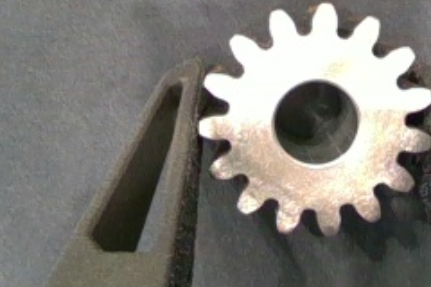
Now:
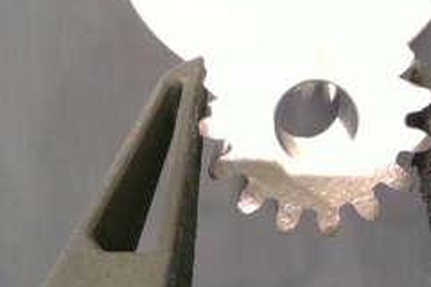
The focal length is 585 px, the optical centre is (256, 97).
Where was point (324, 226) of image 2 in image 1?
moved
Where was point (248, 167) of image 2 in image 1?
moved
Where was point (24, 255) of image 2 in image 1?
out of view
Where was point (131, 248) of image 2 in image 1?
on the gripper
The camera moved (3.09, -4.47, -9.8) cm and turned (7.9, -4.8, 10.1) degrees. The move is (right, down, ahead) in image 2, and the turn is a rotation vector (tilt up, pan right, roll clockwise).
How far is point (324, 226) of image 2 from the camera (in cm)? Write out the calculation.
In image 1: it moved, so can't triangulate
Depth by eye: about 10.7 cm
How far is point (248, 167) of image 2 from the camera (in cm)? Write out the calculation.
In image 1: it moved, so can't triangulate
Depth by eye: about 10.3 cm
